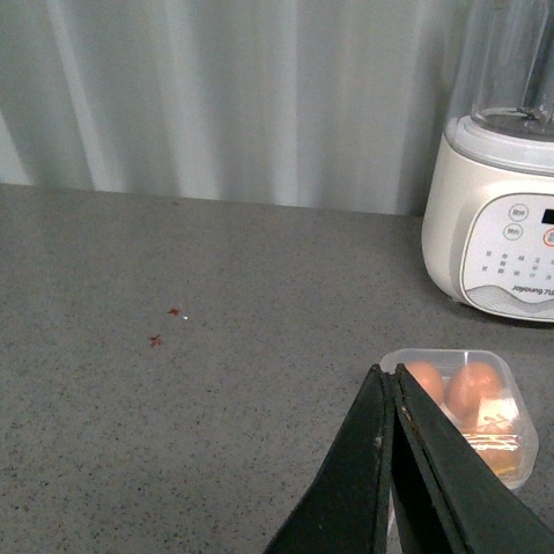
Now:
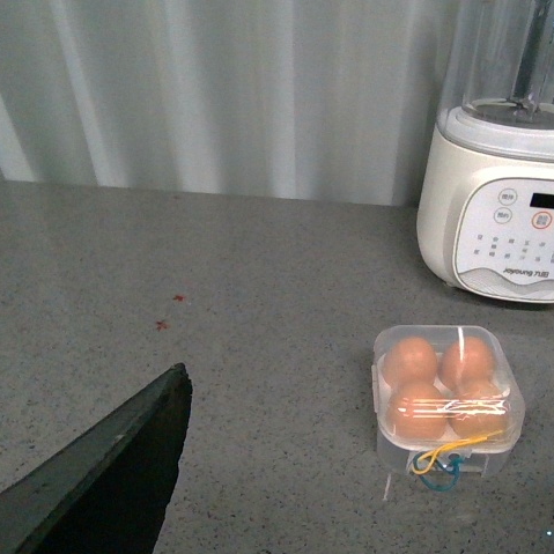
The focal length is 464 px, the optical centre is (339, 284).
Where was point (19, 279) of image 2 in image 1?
[9, 289]
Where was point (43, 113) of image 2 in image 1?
[38, 116]
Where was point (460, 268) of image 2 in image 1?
[468, 285]
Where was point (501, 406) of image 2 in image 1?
[513, 442]
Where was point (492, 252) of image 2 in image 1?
[500, 269]
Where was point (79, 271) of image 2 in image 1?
[71, 281]
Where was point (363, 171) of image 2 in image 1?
[367, 179]
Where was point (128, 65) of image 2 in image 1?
[127, 67]
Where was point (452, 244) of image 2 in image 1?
[460, 260]
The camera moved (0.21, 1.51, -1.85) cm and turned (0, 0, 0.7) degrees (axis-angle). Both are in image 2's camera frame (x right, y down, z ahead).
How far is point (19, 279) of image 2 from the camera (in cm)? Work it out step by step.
Match in image 1: (9, 289)
Lens distortion: small
With the camera's turn undone = (9, 289) rotated by (0, 0, -0.7) degrees = (9, 293)
Parallax in y = 293 - 279 = 14 px
Pixels from centre = 293 - 284 = 9 px
Depth = (focal length * move down - pixels from centre * move ahead) / parallax = (464 * 1.51 - 9 * (-1.85)) / 14 = (700.64 - (-16.65)) / 14 = 717.29 / 14 = 51.2 cm
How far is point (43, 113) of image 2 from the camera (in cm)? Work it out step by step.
Match in image 1: (38, 116)
Lens distortion: small
With the camera's turn undone = (38, 116) rotated by (0, 0, -0.7) degrees = (36, 120)
Parallax in x = 36 - 43 = -7 px, too small to triangulate
Estimated depth ~ 67.5 cm
